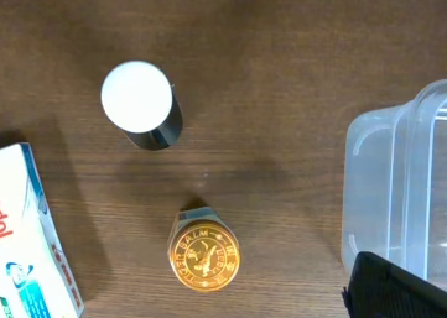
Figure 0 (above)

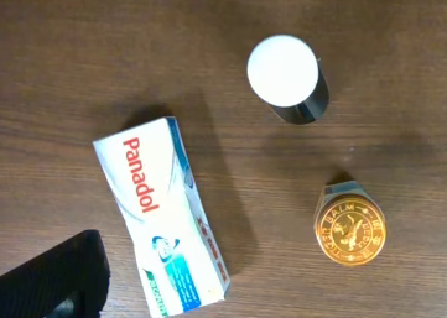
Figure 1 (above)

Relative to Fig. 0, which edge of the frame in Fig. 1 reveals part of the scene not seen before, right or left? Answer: Left.
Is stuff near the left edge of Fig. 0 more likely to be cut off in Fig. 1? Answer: No.
